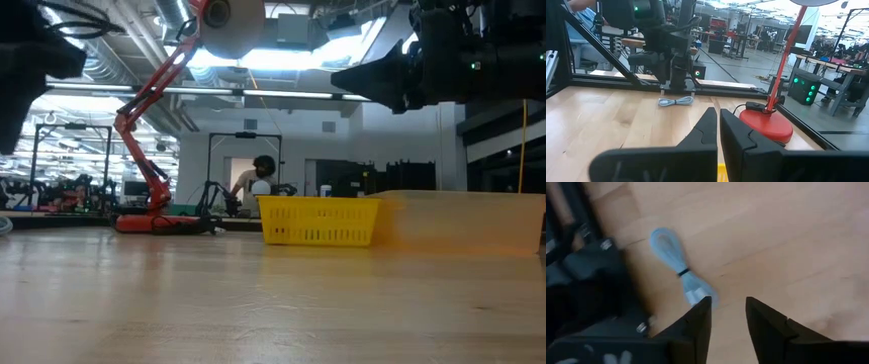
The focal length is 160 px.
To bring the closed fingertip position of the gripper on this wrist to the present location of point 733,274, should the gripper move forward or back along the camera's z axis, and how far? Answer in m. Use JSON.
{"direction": "forward", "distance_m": 0.074}

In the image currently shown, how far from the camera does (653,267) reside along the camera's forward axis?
0.193 metres

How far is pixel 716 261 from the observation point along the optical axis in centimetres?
18.4

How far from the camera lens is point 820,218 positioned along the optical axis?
0.166 metres

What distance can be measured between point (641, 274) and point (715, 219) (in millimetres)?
109

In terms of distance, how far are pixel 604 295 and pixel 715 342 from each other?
0.454ft

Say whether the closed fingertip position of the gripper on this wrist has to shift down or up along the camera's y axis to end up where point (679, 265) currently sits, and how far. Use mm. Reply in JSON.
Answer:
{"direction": "up", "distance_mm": 30}

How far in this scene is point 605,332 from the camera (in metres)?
0.190

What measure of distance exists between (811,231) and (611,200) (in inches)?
8.85

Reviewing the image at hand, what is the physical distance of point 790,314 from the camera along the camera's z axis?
0.596 ft

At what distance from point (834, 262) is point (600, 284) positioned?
255mm

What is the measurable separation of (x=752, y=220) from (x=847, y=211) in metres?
0.093

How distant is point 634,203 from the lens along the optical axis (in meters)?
0.185

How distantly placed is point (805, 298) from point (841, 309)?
1.55 inches

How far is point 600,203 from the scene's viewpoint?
0.189 metres

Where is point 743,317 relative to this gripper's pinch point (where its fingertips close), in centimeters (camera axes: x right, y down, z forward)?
(3.0, 3.0, 7.9)

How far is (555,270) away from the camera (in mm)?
178

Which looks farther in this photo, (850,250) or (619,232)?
(619,232)

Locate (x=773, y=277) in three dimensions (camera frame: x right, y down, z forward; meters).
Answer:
(0.070, 0.003, 0.179)

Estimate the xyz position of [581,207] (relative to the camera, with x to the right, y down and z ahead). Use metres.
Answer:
(-0.141, -0.075, 0.180)

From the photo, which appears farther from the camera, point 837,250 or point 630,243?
point 630,243

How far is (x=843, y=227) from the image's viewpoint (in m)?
0.165

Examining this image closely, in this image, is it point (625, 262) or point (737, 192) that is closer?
point (737, 192)

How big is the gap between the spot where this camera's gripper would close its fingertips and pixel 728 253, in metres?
0.084

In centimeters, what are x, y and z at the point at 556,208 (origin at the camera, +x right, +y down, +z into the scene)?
(-17.6, -7.7, 18.7)
